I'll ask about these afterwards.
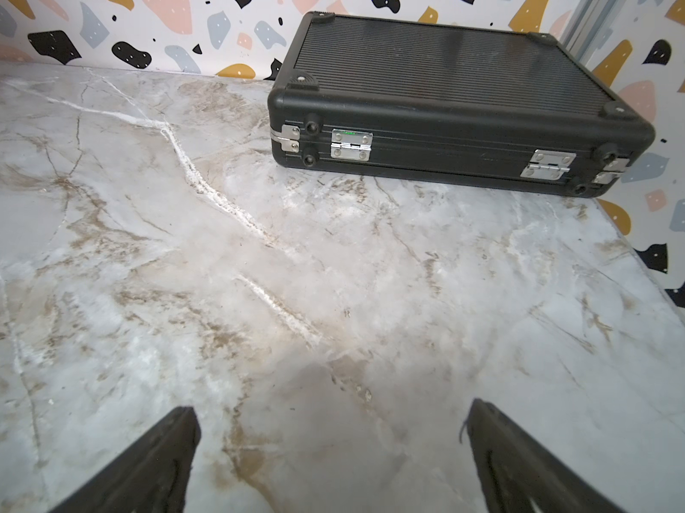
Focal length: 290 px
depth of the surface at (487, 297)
about 7.6 inches
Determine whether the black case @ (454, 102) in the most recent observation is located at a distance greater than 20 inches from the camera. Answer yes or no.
no
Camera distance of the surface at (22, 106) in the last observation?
about 11.2 inches
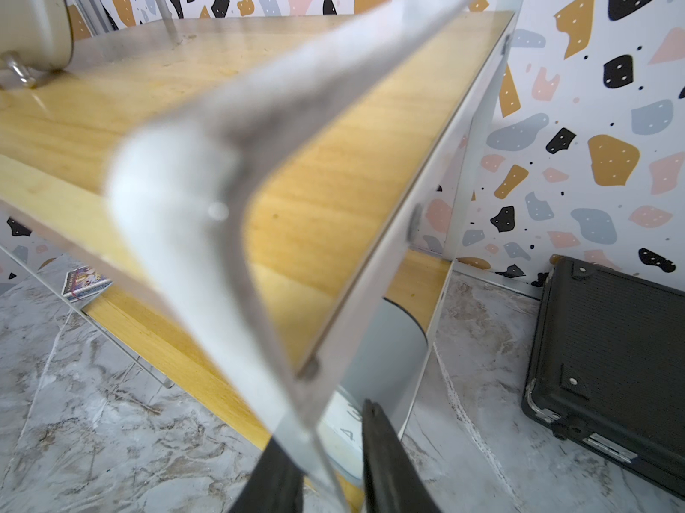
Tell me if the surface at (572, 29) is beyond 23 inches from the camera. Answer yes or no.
no
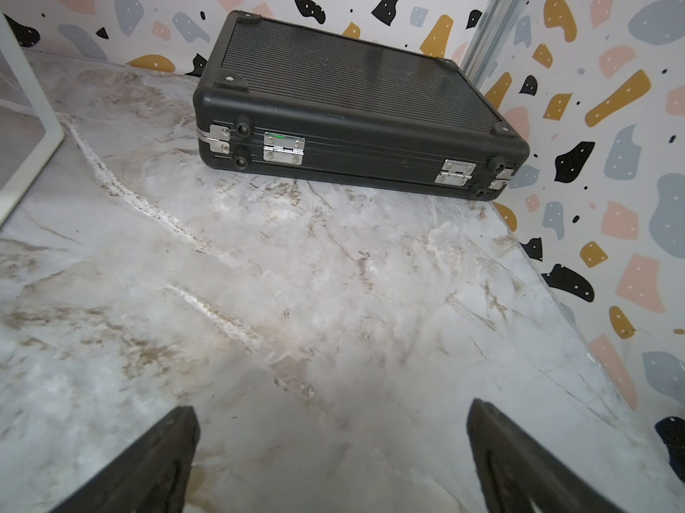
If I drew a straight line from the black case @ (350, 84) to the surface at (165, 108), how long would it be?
about 7.4 inches
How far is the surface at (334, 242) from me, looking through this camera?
about 8.9 inches
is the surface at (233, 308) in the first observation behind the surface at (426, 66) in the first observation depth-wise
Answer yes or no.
no
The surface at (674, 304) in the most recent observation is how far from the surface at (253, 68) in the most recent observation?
about 15.1 inches
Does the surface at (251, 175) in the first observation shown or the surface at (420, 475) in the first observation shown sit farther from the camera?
the surface at (251, 175) in the first observation shown
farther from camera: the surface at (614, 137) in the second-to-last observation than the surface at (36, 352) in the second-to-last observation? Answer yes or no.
no
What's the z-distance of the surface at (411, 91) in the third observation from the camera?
about 11.5 inches
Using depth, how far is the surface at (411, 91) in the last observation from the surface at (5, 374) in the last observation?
about 13.7 inches
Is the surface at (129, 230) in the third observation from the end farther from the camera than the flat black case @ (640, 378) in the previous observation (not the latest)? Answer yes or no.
no
